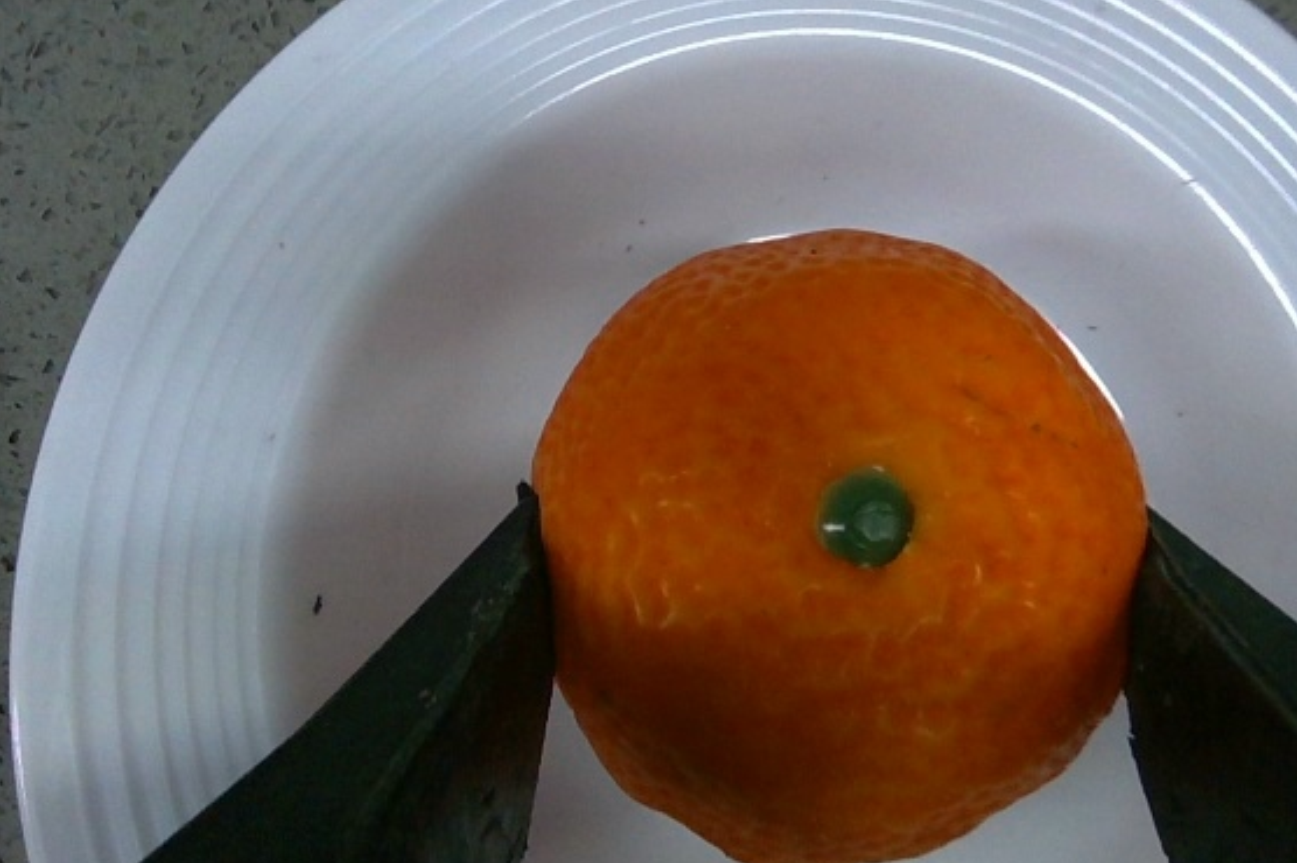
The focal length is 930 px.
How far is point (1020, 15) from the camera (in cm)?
15.2
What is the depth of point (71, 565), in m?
0.115
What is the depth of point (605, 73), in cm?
14.3
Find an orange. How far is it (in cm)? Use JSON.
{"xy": [826, 710], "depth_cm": 7.8}
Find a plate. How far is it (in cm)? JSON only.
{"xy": [656, 64], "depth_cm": 14.5}
